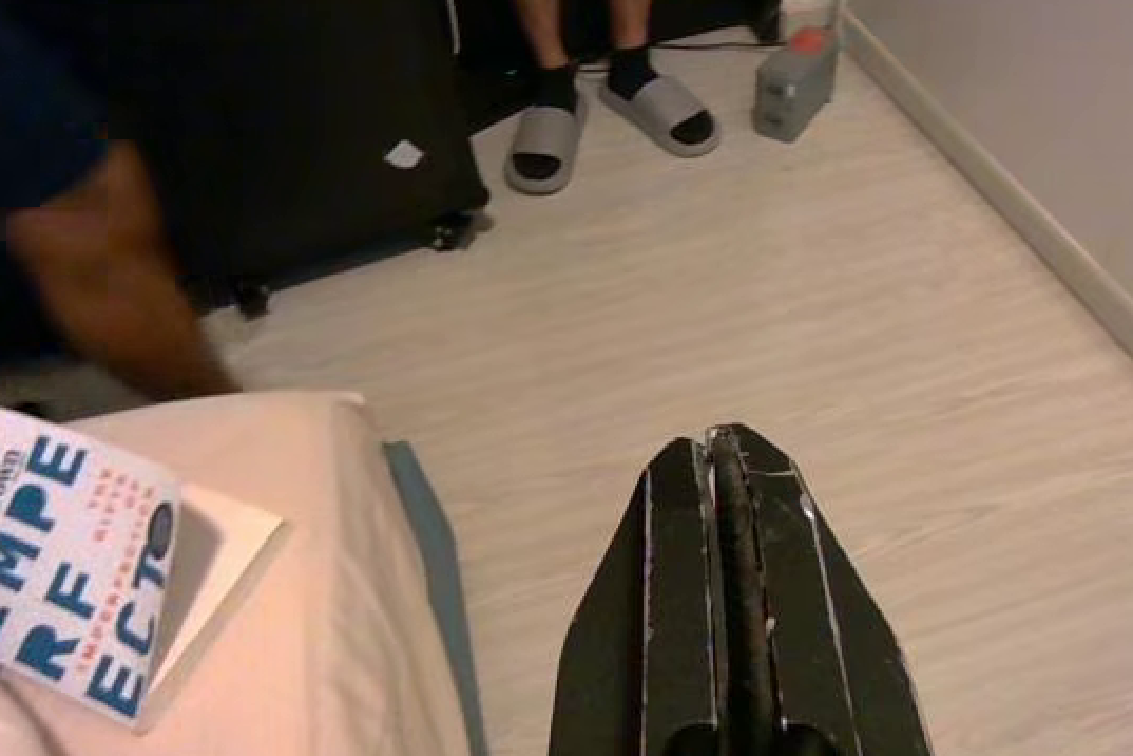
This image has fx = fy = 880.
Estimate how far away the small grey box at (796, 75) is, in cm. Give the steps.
Actual size ≈ 18.1 cm
Edges: (789, 141), (801, 30)
Size in the image = √((801 - 789)² + (141 - 30)²) = 112 px
Distance from the camera = focal length × actual size / size in the image = 880 × 18.1 / 112 = 142.2 cm
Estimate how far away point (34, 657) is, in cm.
51.5
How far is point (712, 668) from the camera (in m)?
0.07
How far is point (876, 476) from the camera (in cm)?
103.0
